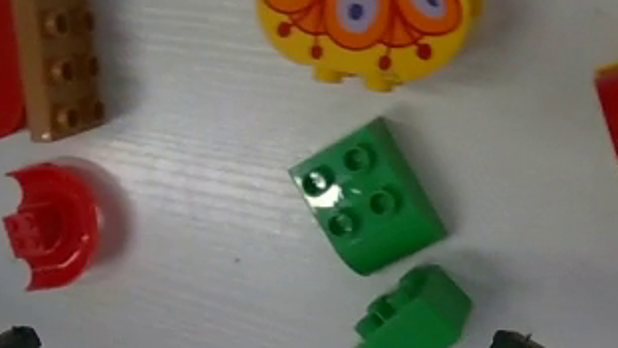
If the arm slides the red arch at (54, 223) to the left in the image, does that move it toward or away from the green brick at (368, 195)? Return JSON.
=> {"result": "away from"}
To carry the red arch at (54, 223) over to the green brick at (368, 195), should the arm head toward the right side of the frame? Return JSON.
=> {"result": "yes"}
